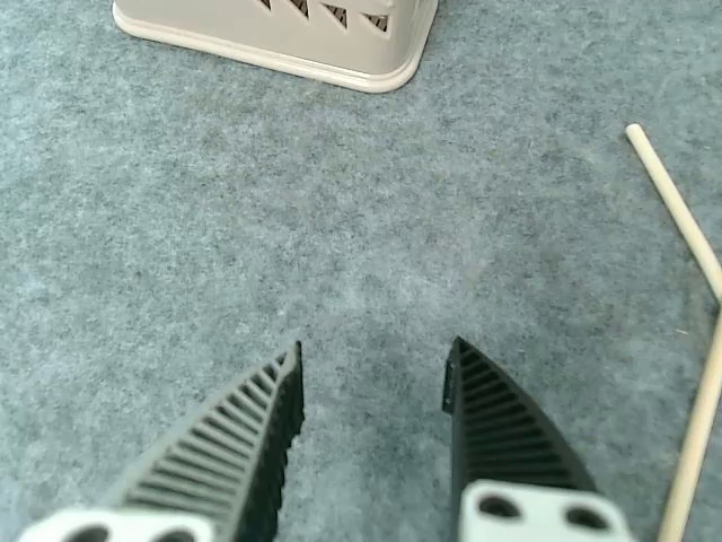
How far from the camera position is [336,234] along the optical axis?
0.663ft

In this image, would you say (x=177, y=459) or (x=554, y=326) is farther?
(x=554, y=326)

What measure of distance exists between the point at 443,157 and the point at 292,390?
0.443ft

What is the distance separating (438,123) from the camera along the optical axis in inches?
8.65

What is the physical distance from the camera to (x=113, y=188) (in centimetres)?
21.2

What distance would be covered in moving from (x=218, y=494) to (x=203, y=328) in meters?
0.117

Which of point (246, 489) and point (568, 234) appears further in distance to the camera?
point (568, 234)

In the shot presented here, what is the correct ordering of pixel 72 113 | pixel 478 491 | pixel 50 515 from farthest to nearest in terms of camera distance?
pixel 72 113, pixel 50 515, pixel 478 491

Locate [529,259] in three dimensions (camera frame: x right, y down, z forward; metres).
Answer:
(0.066, -0.005, 0.196)

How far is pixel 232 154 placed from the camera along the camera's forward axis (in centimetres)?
21.7

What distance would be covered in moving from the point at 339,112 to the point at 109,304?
4.81 inches

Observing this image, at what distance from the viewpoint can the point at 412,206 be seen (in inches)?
8.10

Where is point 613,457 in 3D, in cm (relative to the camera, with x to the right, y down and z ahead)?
(8.4, 6.2, 17.0)

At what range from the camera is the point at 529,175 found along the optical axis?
0.209 m

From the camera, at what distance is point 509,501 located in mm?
73

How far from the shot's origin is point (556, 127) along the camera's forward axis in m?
0.218

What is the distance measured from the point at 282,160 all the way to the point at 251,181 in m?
0.016

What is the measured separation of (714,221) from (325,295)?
155mm

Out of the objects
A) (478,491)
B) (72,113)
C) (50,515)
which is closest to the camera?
(478,491)

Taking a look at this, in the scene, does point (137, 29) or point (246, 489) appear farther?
point (137, 29)

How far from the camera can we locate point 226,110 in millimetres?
225

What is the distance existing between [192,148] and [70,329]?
3.42 inches

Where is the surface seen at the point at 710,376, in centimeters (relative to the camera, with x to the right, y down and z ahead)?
(12.0, 3.6, 17.5)
